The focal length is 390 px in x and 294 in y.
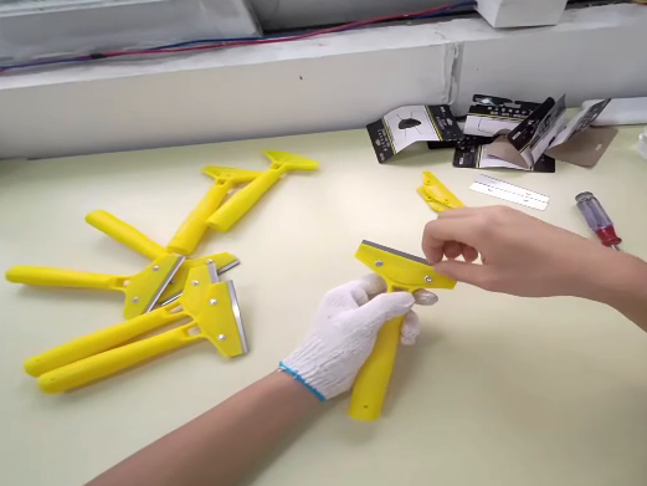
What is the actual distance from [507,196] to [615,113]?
0.823 feet

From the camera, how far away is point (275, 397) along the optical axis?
0.329 m

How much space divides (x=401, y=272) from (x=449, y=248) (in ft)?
0.178

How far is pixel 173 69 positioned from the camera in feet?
1.798

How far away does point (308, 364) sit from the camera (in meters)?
0.322

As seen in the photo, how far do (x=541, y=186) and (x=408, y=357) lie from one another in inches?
12.57

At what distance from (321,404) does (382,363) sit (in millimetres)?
70

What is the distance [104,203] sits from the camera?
0.624 metres

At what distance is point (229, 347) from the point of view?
41.6cm

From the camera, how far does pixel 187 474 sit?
1.025ft

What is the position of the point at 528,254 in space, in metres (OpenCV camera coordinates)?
(0.135, 0.011, 0.242)

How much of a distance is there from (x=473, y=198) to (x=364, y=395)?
0.315 metres

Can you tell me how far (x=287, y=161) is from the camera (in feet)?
1.834

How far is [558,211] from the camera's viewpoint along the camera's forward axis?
424 millimetres

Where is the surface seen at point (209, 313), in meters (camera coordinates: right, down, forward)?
(-0.112, 0.095, 0.429)

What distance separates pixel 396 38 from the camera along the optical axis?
0.491 metres

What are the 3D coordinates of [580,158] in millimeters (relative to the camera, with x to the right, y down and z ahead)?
(338, -148, 469)
